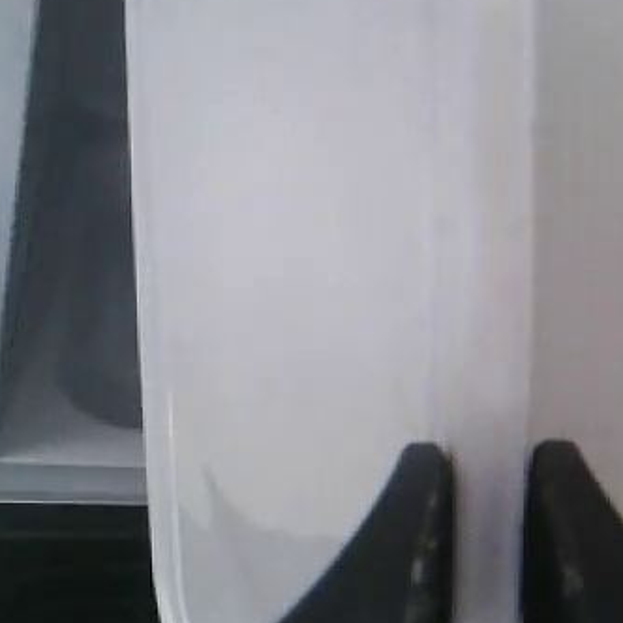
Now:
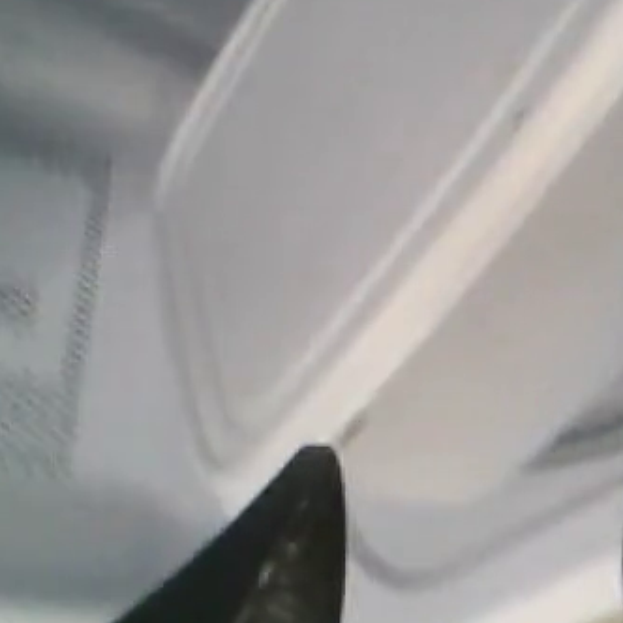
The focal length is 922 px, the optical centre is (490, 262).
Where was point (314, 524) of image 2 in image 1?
on the gripper
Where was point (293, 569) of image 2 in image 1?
on the gripper
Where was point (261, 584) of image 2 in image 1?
on the gripper
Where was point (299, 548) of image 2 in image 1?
on the gripper
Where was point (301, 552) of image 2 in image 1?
on the gripper
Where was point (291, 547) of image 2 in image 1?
on the gripper
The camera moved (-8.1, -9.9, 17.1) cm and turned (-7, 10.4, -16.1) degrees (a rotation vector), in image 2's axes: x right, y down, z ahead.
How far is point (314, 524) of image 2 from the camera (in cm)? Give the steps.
Match in image 1: it moves with the camera, so can't triangulate
Depth by eye ≈ 9.6 cm
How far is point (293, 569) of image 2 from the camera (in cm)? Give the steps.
Match in image 1: it moves with the camera, so can't triangulate
Depth by eye ≈ 8.9 cm
